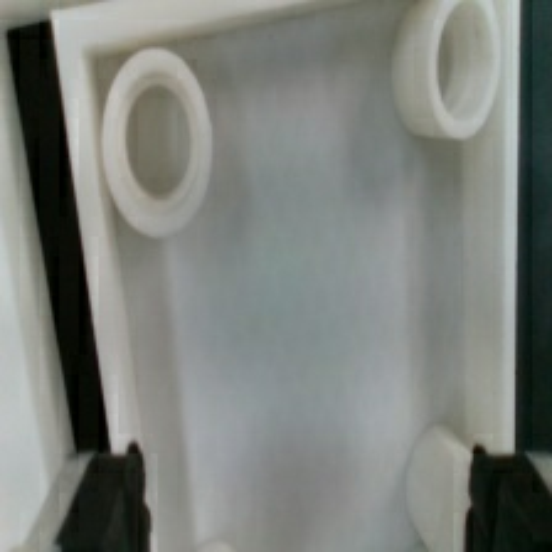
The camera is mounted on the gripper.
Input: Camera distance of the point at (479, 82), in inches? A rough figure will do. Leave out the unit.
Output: 6
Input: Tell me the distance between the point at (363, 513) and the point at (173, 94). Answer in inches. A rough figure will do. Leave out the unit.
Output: 6
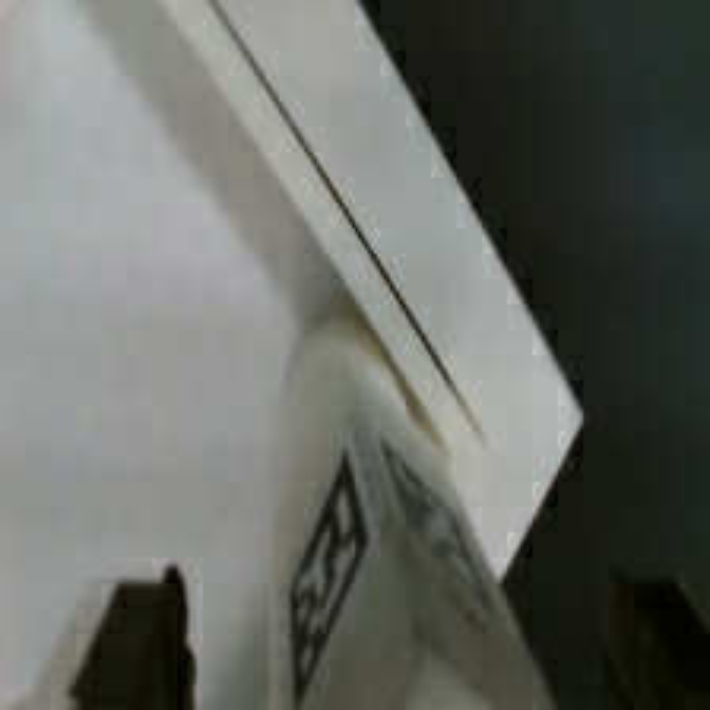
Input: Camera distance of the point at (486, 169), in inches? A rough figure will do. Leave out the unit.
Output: 6
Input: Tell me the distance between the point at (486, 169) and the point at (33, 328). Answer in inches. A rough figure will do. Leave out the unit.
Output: 5
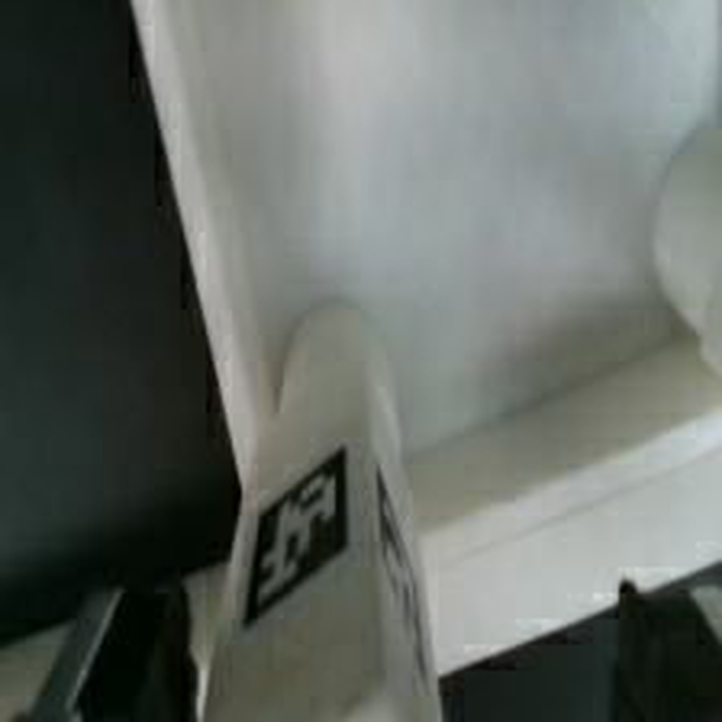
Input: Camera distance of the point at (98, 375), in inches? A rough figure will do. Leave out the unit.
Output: 6
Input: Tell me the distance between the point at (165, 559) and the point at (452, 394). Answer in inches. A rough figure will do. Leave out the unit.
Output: 4
